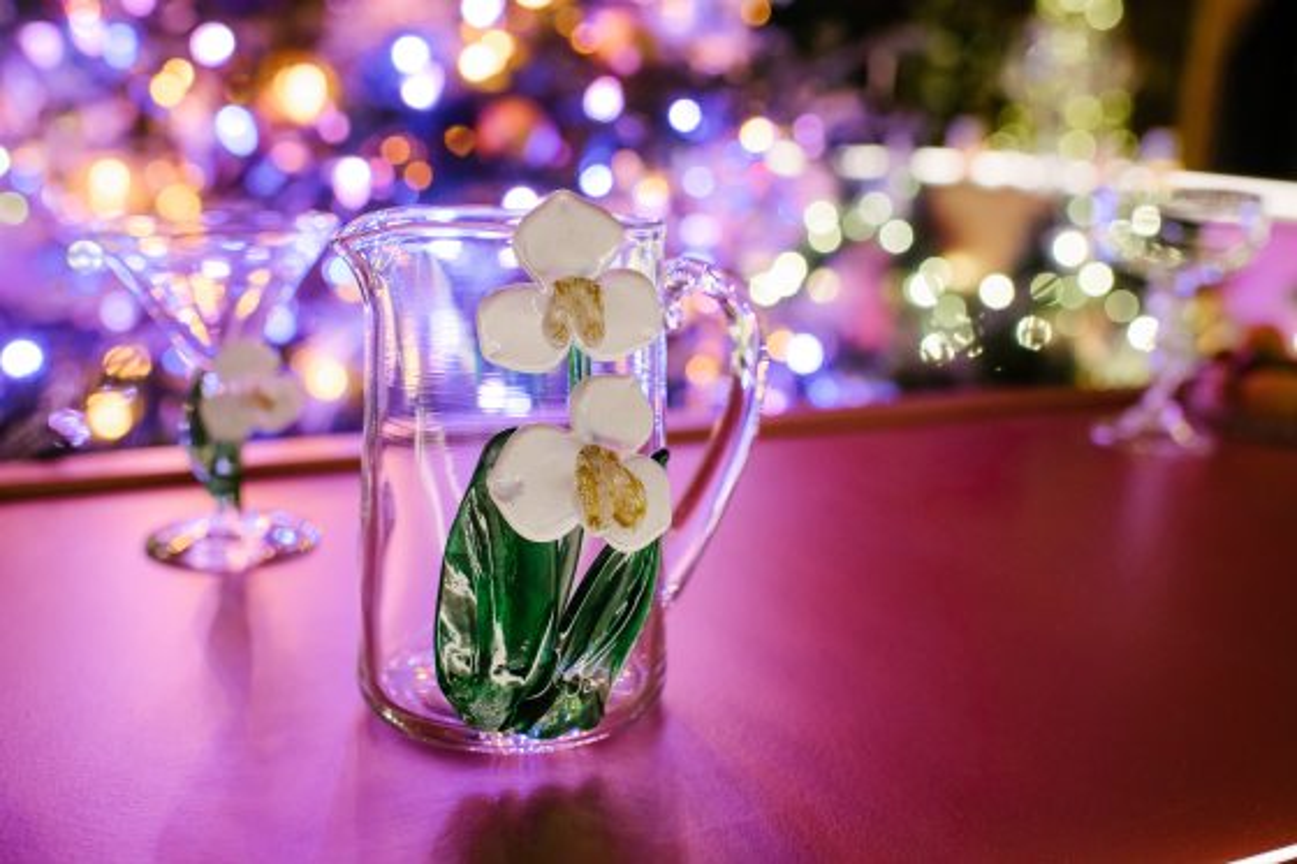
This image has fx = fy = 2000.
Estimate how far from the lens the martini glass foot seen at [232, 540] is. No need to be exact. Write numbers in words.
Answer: One hundred three centimetres.
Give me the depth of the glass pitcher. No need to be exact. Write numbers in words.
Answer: Seventy-eight centimetres.
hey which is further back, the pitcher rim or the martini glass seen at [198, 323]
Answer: The martini glass.
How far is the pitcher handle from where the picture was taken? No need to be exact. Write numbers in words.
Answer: Eighty-seven centimetres.
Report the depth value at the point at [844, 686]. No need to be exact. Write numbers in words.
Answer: Eighty-seven centimetres.
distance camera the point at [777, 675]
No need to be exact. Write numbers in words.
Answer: Eighty-eight centimetres.
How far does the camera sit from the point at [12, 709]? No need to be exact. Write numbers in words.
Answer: Eighty-two centimetres.
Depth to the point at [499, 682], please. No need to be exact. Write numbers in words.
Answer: Seventy-seven centimetres.
